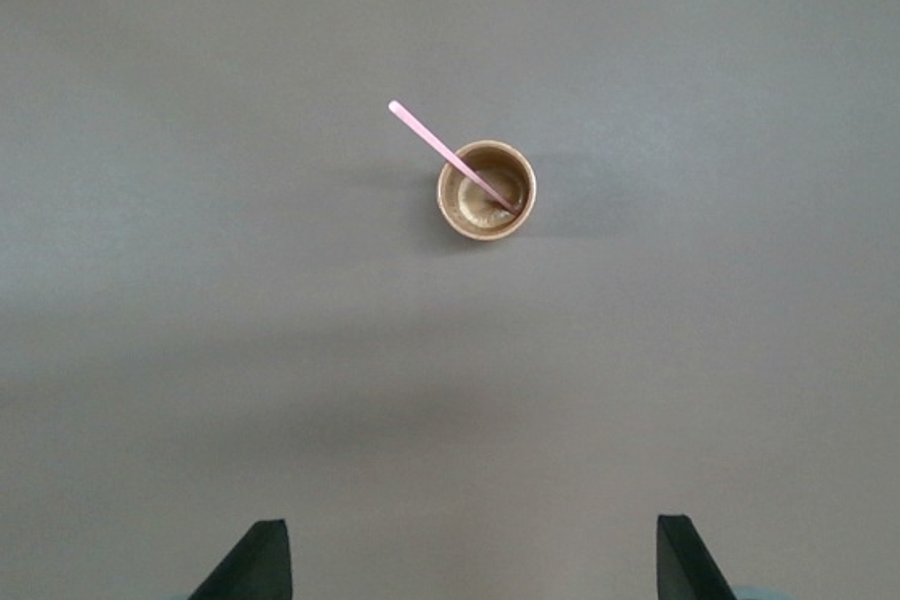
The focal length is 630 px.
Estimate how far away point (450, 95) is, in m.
0.616
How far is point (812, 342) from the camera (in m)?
0.639
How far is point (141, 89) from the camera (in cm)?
61.9
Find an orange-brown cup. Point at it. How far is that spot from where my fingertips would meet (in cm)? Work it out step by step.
Where the fingertips would meet: pixel (474, 528), depth ~ 16.4 cm
Orange-brown cup: pixel (470, 210), depth ~ 59.8 cm
Forward = object depth - fingertip depth = 59.8 - 16.4 = 43.4 cm
Right of the fingertips ~ -3.2 cm
Down from the fingertips ~ -14.6 cm
Total distance = sqrt(forward**2 + right**2 + down**2) = sqrt(43.4**2 + (-3.2)**2 + (-14.6)**2) = 45.9 cm
